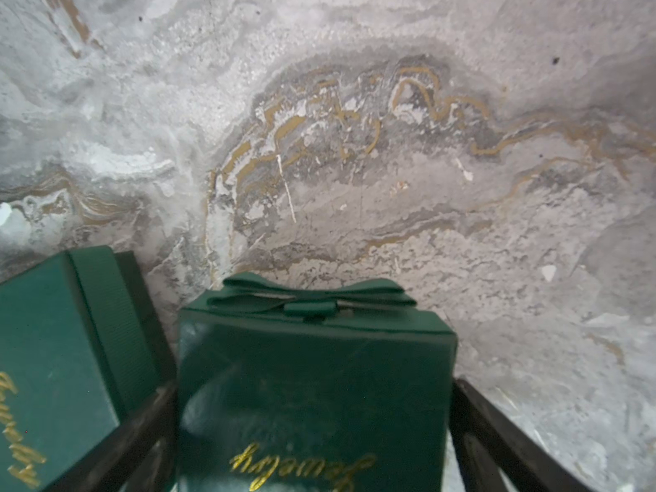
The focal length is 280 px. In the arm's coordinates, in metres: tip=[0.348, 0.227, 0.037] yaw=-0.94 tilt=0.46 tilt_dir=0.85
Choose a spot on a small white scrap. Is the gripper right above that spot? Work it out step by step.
Small white scrap: pixel (3, 213)
Where the gripper would land: (326, 362)
Gap right in the image ≈ -0.155 m
Gap up in the image ≈ 0.060 m
Image right, in the arm's axes = (cos(yaw), sin(yaw)) = (cos(-0.94), sin(-0.94)) = (0.590, -0.808)
Image up, in the arm's axes = (-sin(yaw), cos(yaw)) = (0.808, 0.590)
Move = gap right × image right + gap up × image up = -0.155 × (0.590, -0.808) + 0.060 × (0.808, 0.590) = (-0.043, 0.161) m
New position = tip + move = (0.348, 0.227) + (-0.043, 0.161) = (0.305, 0.388) m
Length of the move = √((-0.043)² + 0.161²) = 0.167 m
Lined up (within 0.02 m)? 0.167 ≥ 0.02, so no
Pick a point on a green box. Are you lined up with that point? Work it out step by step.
Green box: pixel (50, 352)
Where the gripper would land: (326, 362)
Gap right in the image ≈ -0.090 m
Gap up in the image ≈ 0.014 m
Image right, in the arm's axes = (cos(yaw), sin(yaw)) = (cos(-0.94), sin(-0.94)) = (0.590, -0.808)
Image up, in the arm's axes = (-sin(yaw), cos(yaw)) = (0.808, 0.590)
Move = gap right × image right + gap up × image up = -0.090 × (0.590, -0.808) + 0.014 × (0.808, 0.590) = (-0.042, 0.081) m
New position = tip + move = (0.348, 0.227) + (-0.042, 0.081) = (0.306, 0.308) m
Length of the move = √((-0.042)² + 0.081²) = 0.091 m
Lined up (within 0.02 m)? 0.091 ≥ 0.02, so no
